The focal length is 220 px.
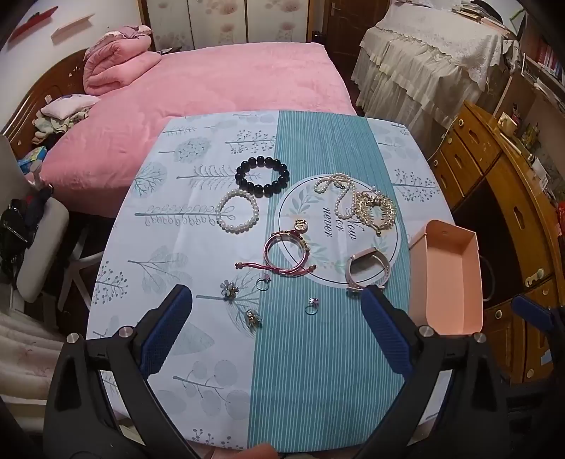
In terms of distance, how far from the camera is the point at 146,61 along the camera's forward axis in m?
1.215

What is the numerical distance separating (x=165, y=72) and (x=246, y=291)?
1.637 metres

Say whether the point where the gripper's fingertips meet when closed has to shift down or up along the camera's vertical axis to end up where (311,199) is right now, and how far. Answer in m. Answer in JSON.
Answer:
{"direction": "up", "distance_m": 0.072}

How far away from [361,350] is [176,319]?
0.782 feet

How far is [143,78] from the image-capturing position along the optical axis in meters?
1.130

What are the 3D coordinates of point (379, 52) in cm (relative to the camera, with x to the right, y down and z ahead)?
(83.4, -138.2, 121.6)

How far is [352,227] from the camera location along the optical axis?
0.322 m

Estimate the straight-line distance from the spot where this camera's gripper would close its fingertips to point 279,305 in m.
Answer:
0.150

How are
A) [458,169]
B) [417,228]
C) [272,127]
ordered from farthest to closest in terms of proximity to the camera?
[458,169]
[272,127]
[417,228]

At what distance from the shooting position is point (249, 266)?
0.290m

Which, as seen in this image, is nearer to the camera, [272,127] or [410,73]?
[272,127]

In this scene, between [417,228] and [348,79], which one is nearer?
[417,228]

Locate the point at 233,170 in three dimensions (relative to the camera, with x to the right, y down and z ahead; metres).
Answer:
(-0.080, -0.095, 0.385)

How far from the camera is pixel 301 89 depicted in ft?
2.707

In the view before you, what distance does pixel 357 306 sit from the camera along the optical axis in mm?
259

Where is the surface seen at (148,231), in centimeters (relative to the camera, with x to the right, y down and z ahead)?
(-21.5, 1.5, 31.7)

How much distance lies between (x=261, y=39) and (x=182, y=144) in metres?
2.493

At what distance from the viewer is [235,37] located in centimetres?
188.1

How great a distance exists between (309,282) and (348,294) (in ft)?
0.183

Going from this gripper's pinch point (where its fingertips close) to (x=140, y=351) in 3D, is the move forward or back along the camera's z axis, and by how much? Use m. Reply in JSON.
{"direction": "back", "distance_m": 0.074}

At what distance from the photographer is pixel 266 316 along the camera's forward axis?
0.835 ft

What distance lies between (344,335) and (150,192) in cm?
40.2

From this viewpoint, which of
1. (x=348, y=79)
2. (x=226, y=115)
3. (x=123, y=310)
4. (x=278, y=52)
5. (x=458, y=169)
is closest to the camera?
(x=123, y=310)

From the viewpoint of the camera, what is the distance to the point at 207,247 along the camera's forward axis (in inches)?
11.99

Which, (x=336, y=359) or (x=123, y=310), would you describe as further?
(x=123, y=310)

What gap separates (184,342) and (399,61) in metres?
1.717

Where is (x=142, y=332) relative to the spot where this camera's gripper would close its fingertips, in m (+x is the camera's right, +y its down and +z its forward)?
(-0.052, 0.009, -0.065)
